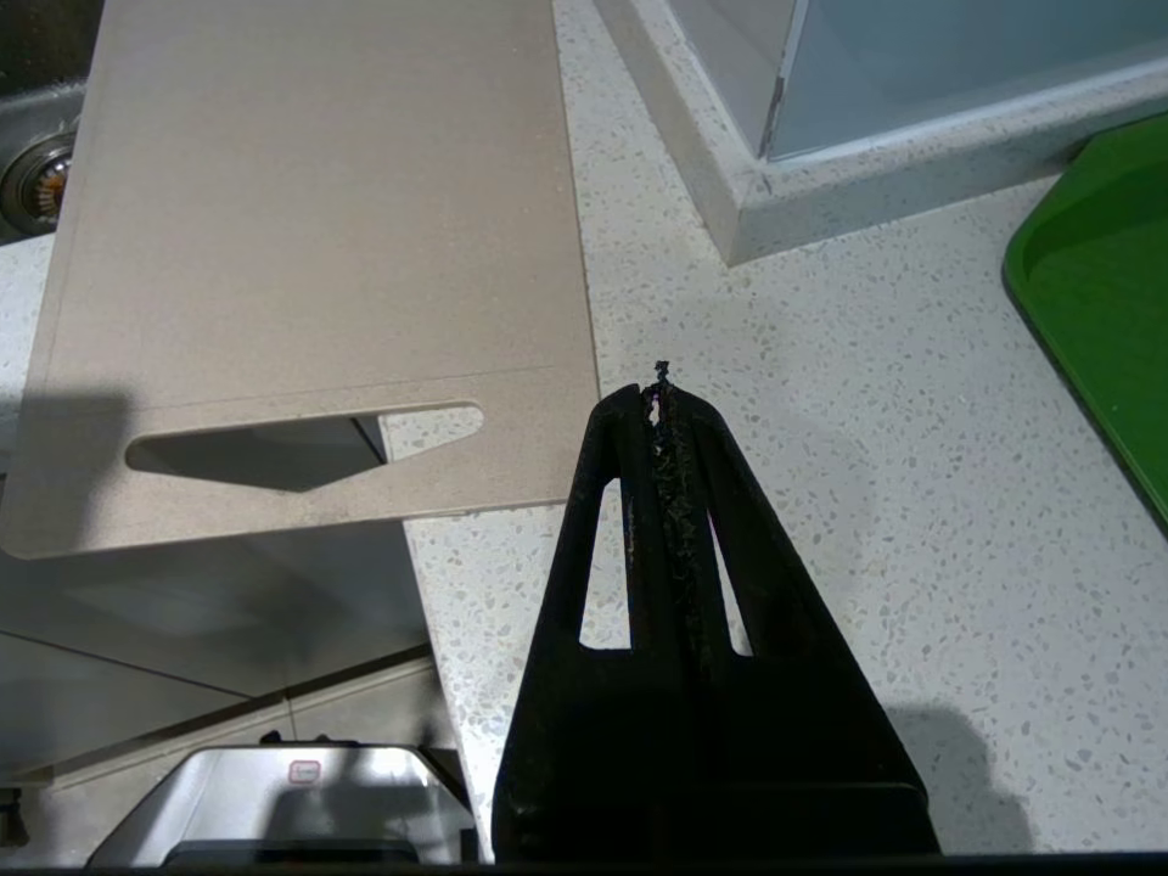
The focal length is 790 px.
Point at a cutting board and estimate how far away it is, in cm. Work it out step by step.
Location: (318, 253)
Opposite edges: (49, 278), (583, 278)
Span in the image = 583 - 49 = 534 px
Real span ≈ 25.8 cm
Depth = focal length * real span / span in the image = 790 * 25.8 / 534 = 38.2 cm
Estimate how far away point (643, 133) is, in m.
0.411
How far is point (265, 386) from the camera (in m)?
0.353
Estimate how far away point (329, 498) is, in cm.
32.6
